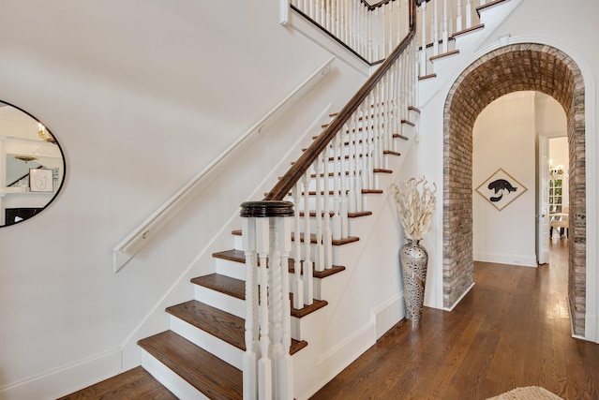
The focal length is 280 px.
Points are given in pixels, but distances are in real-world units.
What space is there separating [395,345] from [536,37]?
293 cm

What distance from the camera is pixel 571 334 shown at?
2.39 metres

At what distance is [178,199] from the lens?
2106 mm

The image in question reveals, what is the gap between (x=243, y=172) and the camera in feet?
8.81

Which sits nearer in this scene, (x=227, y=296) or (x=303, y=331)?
(x=303, y=331)

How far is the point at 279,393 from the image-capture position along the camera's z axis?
1.37 m

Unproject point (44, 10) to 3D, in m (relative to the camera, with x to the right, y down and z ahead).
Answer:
(-1.47, -1.09, 1.64)

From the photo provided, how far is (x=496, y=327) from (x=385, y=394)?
152 cm

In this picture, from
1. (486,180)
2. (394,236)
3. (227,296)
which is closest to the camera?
(227,296)

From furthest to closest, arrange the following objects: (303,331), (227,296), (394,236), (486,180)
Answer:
(486,180) > (394,236) > (227,296) > (303,331)

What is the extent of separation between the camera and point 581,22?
7.69ft

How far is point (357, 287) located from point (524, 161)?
187 inches

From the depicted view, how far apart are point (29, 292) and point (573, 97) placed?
4216 millimetres

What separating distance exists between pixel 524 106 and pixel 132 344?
254 inches

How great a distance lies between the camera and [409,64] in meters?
3.10

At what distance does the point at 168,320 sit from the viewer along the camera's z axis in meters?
2.14

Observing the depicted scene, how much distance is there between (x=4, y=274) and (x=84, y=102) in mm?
1073

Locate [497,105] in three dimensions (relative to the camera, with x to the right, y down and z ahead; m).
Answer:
(3.62, -1.73, 5.22)

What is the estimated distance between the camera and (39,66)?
5.37 feet

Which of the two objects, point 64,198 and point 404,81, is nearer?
point 64,198

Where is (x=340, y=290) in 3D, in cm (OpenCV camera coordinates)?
(28, 62, 194)

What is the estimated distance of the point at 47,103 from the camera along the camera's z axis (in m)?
1.66

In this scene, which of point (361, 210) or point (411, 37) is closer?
point (361, 210)
